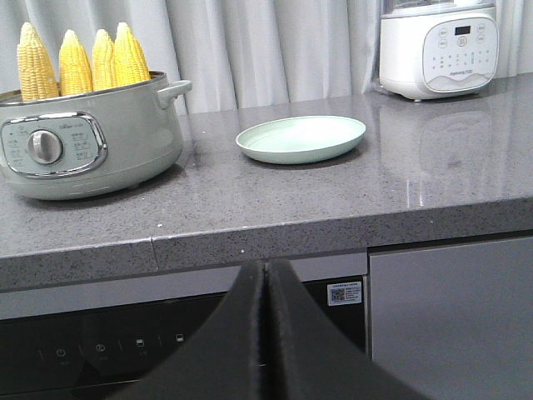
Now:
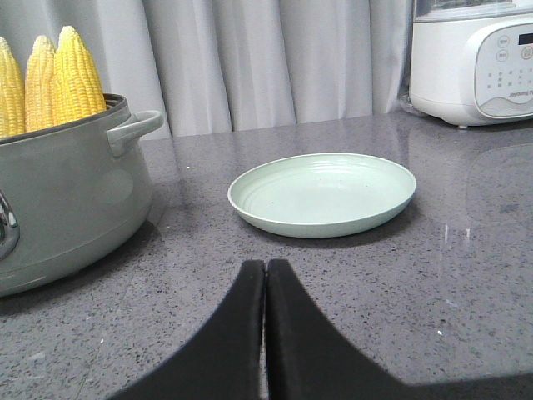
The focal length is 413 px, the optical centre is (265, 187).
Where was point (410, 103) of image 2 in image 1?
[381, 85]
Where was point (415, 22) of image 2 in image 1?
[382, 18]
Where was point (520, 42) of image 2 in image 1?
[456, 33]
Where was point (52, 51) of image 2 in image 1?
[110, 40]
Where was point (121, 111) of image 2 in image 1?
[163, 80]
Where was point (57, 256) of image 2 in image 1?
[128, 168]
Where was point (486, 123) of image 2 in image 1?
[434, 97]
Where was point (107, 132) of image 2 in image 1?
[157, 92]
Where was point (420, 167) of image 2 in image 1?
[377, 126]
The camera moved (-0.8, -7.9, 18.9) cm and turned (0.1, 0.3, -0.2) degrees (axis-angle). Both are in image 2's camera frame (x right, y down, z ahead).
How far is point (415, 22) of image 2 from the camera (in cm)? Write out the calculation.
In image 1: (382, 18)
Lens distortion: small
Corrected for the turn = (382, 18) rotated by (-0.1, -0.3, 0.2) degrees = (380, 19)
Parallax in x = 380 − 415 = -35 px
Pixels from centre = 380 − 265 = 115 px
Depth = (focal length × move right − pixels from centre × move ahead) / parallax = (413 × (-0.8) − 115 × 18.9) / (-35) = (-330.4 − 2173.5) / (-35) = -2503.9 / (-35) = 71.5 cm
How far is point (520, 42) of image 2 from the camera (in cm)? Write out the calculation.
In image 1: (456, 33)
Lens distortion: small
Corrected for the turn = (456, 33) rotated by (-0.1, -0.3, 0.2) degrees = (454, 35)
Parallax in x = 454 − 520 = -66 px
Pixels from centre = 454 − 265 = 189 px
Depth = (focal length × move right − pixels from centre × move ahead) / parallax = (413 × (-0.8) − 189 × 18.9) / (-66) = (-330.4 − 3572.1) / (-66) = -3902.5 / (-66) = 59.1 cm
